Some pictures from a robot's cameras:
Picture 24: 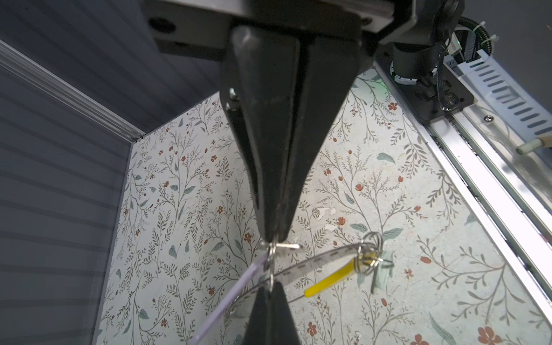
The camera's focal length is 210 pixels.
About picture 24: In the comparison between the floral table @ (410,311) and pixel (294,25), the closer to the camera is pixel (294,25).
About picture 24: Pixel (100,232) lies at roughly 559 millimeters from the camera.
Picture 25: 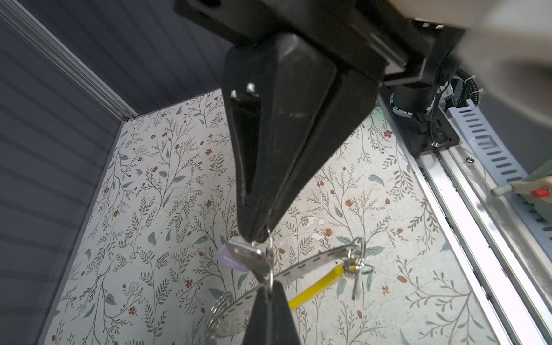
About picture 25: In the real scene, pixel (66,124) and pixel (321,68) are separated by 742 millimeters, point to point.
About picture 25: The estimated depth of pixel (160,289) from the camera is 374 millimeters.
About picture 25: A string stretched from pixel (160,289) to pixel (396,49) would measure 452 millimeters.
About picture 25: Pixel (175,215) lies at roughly 442 millimeters from the camera.
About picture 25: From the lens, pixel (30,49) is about 497 millimeters away.
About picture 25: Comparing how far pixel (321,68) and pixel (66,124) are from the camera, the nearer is pixel (321,68).
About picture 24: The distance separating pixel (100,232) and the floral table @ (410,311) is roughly 698 millimeters.
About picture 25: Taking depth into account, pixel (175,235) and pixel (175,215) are 42 millimeters apart.
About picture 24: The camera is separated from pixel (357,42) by 75 millimeters.
